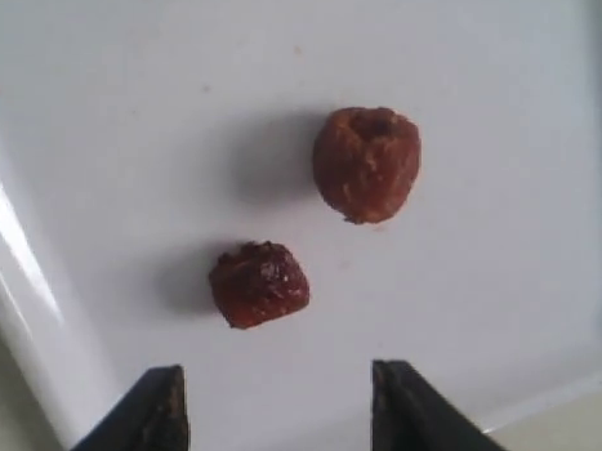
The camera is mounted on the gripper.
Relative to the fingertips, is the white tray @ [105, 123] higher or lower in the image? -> higher
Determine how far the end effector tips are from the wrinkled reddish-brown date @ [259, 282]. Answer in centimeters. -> 4.7
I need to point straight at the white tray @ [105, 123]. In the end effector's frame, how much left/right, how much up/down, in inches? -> left: 1.7 / up: 1.7
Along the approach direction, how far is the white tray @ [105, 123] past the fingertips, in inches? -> 2.2
